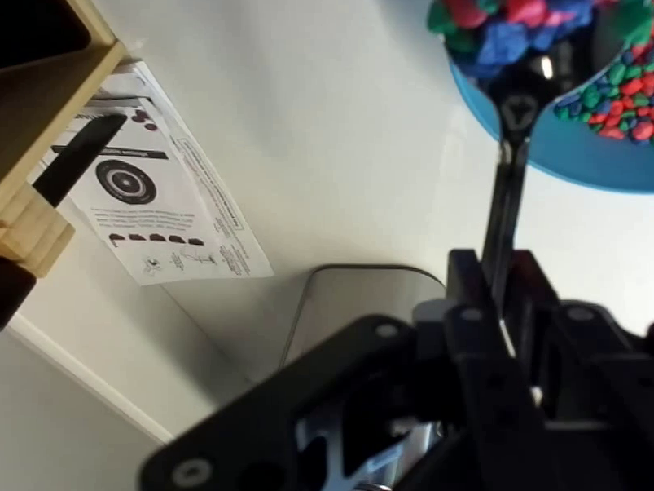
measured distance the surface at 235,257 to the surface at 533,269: 36.0 centimetres.
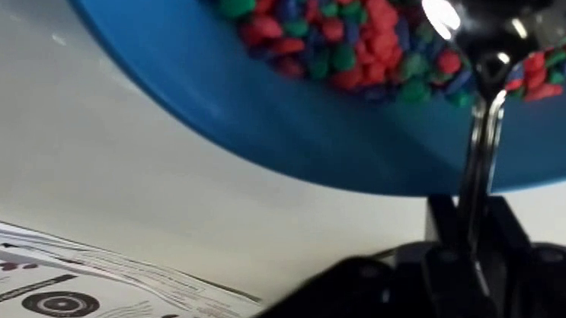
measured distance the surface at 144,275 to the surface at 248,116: 24.8 centimetres.
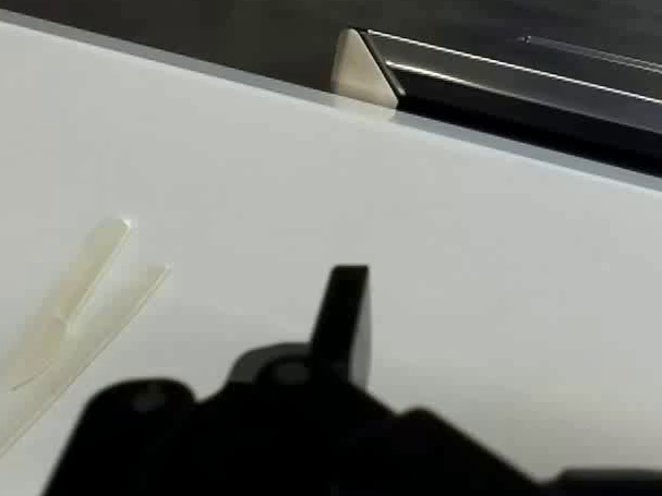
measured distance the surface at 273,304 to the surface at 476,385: 13.0 centimetres.
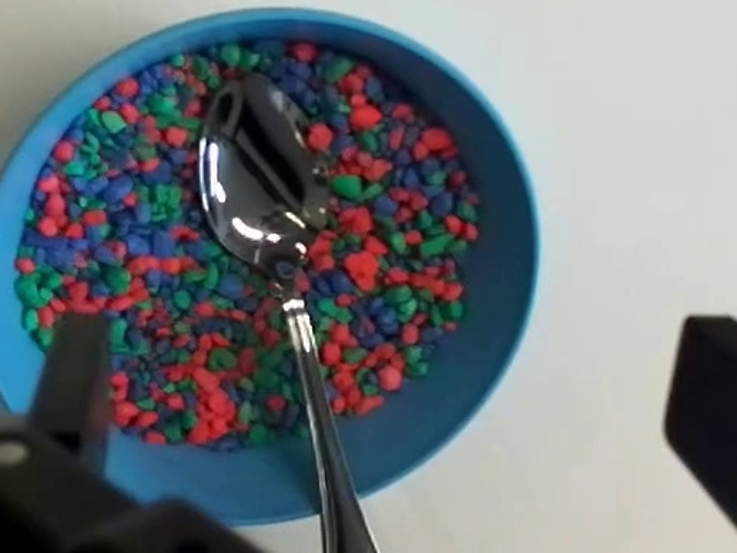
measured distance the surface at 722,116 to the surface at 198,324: 20.2 centimetres.
